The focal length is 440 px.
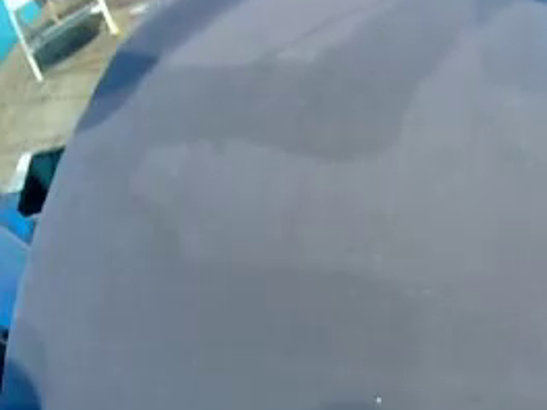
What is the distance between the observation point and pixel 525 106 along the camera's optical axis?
43.9 cm

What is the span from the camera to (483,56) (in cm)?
48.6

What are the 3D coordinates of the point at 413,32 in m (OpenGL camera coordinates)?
(0.166, 0.233, -0.521)

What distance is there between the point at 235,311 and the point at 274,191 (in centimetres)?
12.3

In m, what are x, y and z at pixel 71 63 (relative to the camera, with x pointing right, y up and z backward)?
(-1.024, 0.718, -1.917)

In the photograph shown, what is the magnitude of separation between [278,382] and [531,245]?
0.265 m

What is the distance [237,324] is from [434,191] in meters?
0.222

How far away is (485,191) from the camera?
0.392 m

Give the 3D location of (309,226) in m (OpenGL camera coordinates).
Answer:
(0.034, -0.020, -0.404)

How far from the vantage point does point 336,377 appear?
333mm

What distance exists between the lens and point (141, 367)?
368mm

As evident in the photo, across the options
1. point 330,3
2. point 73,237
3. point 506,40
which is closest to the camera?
point 73,237

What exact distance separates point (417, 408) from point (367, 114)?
303 millimetres

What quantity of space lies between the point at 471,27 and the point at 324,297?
417 mm

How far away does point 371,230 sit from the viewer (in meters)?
0.391

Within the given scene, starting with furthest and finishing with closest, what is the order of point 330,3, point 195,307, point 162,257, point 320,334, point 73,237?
point 330,3
point 73,237
point 162,257
point 195,307
point 320,334

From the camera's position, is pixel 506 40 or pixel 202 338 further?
pixel 506 40

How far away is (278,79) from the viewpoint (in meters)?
0.507

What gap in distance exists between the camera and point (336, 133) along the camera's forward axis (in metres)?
0.453

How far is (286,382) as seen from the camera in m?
0.339

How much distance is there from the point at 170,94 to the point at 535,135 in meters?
0.431

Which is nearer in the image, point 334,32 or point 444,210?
point 444,210

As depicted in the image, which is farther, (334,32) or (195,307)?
(334,32)
